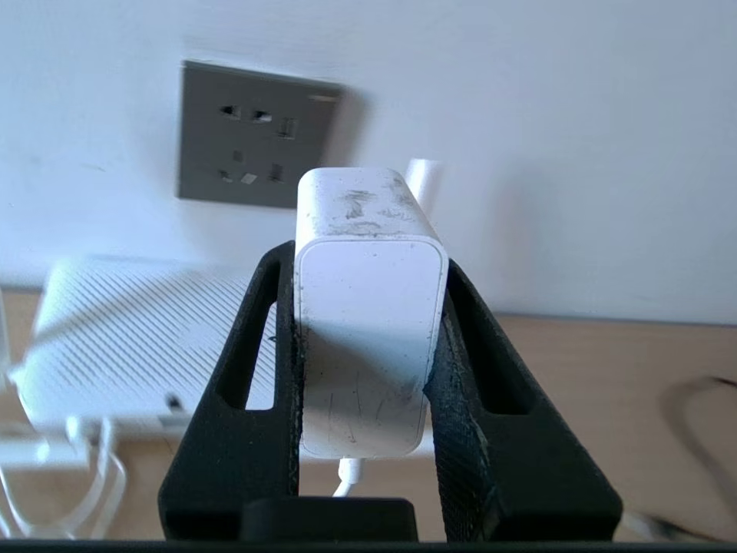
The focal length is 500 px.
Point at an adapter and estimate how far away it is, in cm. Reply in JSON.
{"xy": [371, 307], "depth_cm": 9.9}
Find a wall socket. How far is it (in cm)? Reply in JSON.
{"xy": [254, 134], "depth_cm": 29.5}
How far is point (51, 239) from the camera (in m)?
0.34
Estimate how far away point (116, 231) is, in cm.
34.3
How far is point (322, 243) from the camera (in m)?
0.09
